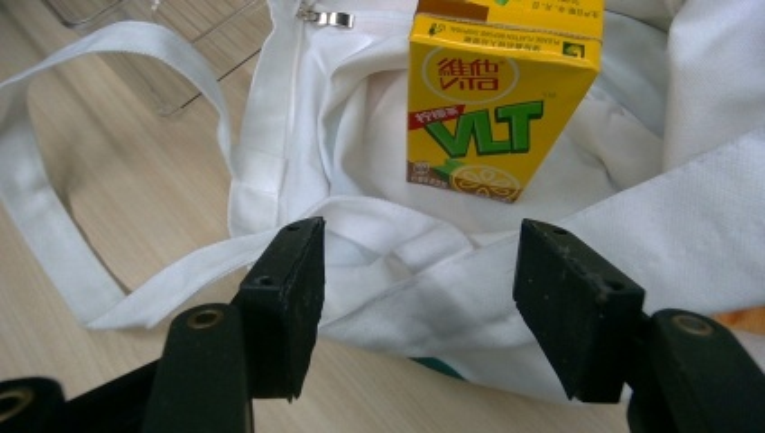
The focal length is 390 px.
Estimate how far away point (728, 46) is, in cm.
14.6
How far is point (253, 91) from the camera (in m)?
0.228
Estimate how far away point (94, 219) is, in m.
0.236
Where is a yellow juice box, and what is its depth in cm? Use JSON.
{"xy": [506, 53], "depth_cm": 12.9}
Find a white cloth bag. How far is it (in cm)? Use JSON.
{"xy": [648, 183], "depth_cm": 12.1}
